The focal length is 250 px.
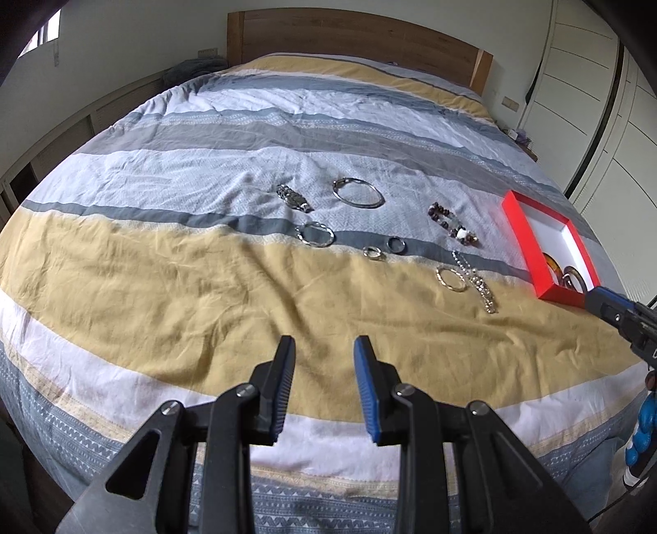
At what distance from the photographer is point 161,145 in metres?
0.385

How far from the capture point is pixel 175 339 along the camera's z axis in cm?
18.2

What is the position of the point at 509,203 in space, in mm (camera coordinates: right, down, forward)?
(325, -129, 344)

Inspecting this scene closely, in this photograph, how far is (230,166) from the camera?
1.109 ft

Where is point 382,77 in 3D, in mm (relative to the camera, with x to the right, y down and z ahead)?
(303, -1062, 1016)

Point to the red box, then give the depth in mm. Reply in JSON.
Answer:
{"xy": [522, 238], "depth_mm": 310}

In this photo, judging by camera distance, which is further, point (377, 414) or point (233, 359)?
point (233, 359)

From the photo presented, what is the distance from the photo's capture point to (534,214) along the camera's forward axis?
0.362 metres

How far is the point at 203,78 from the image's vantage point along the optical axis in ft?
2.750

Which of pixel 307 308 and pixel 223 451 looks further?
pixel 307 308

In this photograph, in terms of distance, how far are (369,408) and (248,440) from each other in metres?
0.042

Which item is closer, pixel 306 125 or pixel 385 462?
pixel 385 462

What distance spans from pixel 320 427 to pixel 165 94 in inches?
43.40

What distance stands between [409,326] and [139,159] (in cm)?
52.1

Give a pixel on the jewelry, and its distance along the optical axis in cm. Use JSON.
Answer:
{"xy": [357, 193], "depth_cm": 32.8}

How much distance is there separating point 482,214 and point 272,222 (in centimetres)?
32.6

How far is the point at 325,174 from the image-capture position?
0.341 metres

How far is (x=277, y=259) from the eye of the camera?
0.801ft

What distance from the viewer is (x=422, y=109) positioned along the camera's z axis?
786 millimetres
